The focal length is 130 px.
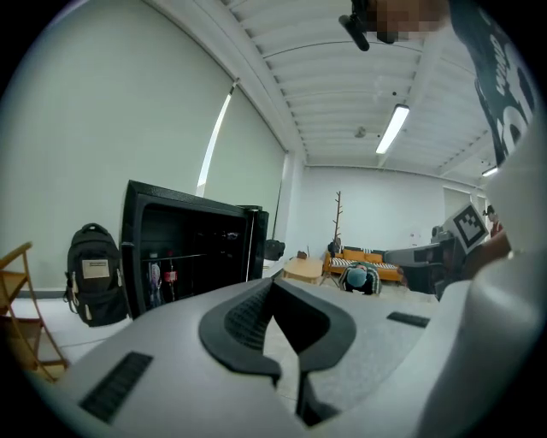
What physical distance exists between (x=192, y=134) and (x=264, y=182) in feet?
4.227

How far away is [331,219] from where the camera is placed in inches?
123.70

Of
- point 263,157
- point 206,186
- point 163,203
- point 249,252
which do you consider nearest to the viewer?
point 163,203

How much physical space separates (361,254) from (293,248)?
5.531 ft

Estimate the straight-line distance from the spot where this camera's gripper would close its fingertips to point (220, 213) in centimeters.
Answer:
28.8

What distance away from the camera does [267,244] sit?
2153 millimetres

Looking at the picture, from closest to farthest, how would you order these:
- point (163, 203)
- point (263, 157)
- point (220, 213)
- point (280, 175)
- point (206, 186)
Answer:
point (163, 203) < point (220, 213) < point (206, 186) < point (263, 157) < point (280, 175)

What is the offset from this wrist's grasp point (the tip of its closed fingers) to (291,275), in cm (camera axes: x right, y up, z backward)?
(21.7, -67.8, -137.0)

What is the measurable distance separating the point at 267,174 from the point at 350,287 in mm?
2098

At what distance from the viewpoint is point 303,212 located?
3430mm

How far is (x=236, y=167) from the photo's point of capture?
4.516ft

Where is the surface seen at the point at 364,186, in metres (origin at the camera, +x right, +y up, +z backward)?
(2.390, 0.767, -2.877)

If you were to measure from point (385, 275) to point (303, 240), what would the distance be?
2.065 m

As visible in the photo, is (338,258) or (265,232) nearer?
(265,232)

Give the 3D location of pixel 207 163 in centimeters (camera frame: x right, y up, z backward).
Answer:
(-58.4, 47.1, -102.8)

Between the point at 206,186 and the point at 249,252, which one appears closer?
the point at 249,252

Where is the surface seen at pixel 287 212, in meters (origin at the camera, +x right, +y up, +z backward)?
(0.307, 0.078, -2.608)

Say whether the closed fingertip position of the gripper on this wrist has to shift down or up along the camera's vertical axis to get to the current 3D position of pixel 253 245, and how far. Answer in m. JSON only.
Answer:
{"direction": "down", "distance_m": 0.052}

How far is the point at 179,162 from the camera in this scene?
31.61 inches

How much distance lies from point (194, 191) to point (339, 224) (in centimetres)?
317.9

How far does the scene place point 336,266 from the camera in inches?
93.82

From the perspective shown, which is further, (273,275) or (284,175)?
(284,175)

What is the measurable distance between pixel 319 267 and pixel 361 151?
2867 millimetres

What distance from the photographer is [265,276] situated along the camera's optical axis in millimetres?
1845

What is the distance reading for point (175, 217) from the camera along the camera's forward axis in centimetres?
48.3

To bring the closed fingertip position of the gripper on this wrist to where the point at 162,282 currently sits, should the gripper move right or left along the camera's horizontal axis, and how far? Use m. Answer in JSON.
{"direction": "left", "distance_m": 0.461}

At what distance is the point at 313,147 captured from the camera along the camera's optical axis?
2.900m
